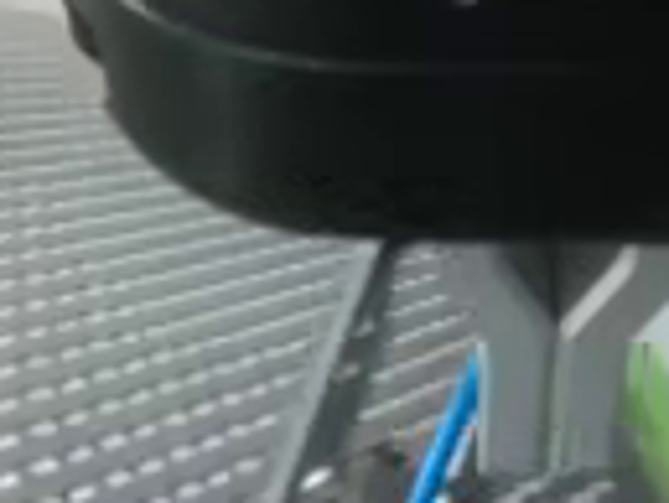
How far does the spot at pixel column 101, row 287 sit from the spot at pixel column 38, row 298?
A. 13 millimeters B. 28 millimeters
B
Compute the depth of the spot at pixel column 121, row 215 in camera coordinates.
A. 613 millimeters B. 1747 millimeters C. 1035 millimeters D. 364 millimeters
A
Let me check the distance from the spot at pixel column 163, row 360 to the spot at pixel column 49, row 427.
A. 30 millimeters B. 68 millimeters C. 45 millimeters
B
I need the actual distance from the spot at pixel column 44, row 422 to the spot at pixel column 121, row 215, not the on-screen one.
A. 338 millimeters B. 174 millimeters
B
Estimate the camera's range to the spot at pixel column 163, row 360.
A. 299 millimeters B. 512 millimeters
B
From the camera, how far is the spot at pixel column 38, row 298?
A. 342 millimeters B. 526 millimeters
B
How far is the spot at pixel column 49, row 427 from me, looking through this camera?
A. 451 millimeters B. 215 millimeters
A
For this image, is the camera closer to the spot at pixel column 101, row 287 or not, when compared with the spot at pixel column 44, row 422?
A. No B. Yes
A
